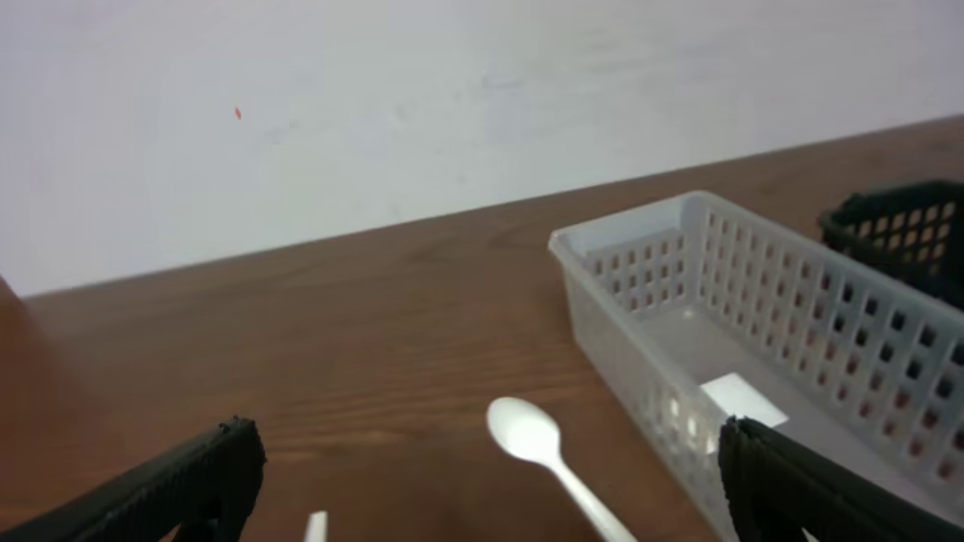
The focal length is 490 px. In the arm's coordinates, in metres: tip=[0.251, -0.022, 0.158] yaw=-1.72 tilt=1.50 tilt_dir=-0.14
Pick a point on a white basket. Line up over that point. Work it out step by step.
White basket: pixel (711, 295)
Going straight down, the gripper lands: below the image
Error right in the image ≈ 0.151 m
Error up in the image ≈ 0.250 m
Image right, in the arm's axes = (cos(yaw), sin(yaw)) = (cos(-1.72), sin(-1.72)) = (-0.149, -0.989)
Image up, in the arm's axes = (-sin(yaw), cos(yaw)) = (0.989, -0.149)
Move = error right × image right + error up × image up = 0.151 × (-0.149, -0.989) + 0.250 × (0.989, -0.149) = (0.225, -0.187) m
New position = tip + move = (0.251, -0.022) + (0.225, -0.187) = (0.476, -0.209) m
Length of the move = √(0.225² + (-0.187)²) = 0.293 m
Already lined up (within 0.02 m)? 0.293 ≥ 0.02, so no
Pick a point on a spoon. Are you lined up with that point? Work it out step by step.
Spoon: pixel (523, 429)
Going straight down, the gripper lands: below the image
Error right in the image ≈ -0.002 m
Error up in the image ≈ 0.154 m
Image right, in the arm's axes = (cos(yaw), sin(yaw)) = (cos(-1.72), sin(-1.72)) = (-0.149, -0.989)
Image up, in the arm's axes = (-sin(yaw), cos(yaw)) = (0.989, -0.149)
Move = error right × image right + error up × image up = -0.002 × (-0.149, -0.989) + 0.154 × (0.989, -0.149) = (0.153, -0.021) m
New position = tip + move = (0.251, -0.022) + (0.153, -0.021) = (0.404, -0.043) m
Length of the move = √(0.153² + (-0.021)²) = 0.154 m
Lined up (within 0.02 m)? 0.154 ≥ 0.02, so no
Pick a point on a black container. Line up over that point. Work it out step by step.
Black container: pixel (895, 228)
Going straight down, the gripper lands: below the image
Error right in the image ≈ 0.278 m
Error up in the image ≈ 0.250 m
Image right, in the arm's axes = (cos(yaw), sin(yaw)) = (cos(-1.72), sin(-1.72)) = (-0.149, -0.989)
Image up, in the arm's axes = (-sin(yaw), cos(yaw)) = (0.989, -0.149)
Move = error right × image right + error up × image up = 0.278 × (-0.149, -0.989) + 0.250 × (0.989, -0.149) = (0.206, -0.312) m
New position = tip + move = (0.251, -0.022) + (0.206, -0.312) = (0.457, -0.334) m
Length of the move = √(0.206² + (-0.312)²) = 0.374 m
Already lined up (within 0.02 m)? 0.374 ≥ 0.02, so no
